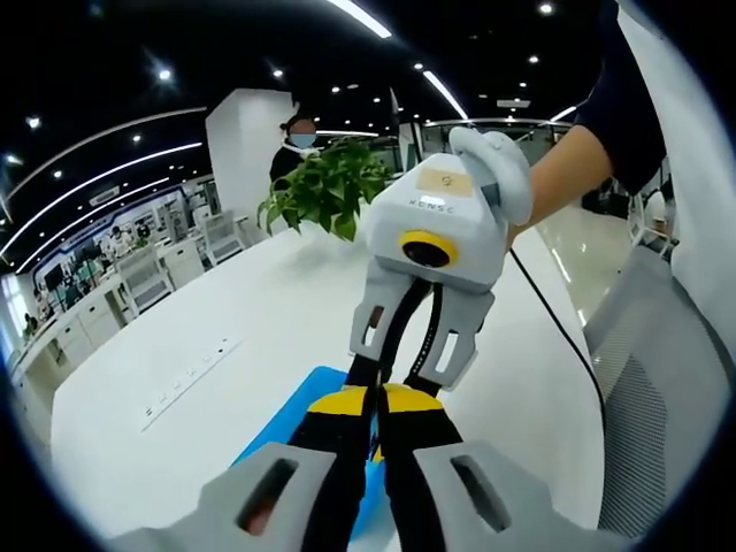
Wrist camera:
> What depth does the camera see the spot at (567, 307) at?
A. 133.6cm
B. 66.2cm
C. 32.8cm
C
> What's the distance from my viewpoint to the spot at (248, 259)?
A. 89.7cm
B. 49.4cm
A
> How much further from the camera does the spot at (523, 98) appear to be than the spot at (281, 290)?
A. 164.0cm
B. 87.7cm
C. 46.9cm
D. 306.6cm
D
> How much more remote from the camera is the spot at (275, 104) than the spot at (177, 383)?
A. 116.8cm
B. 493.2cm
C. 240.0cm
C
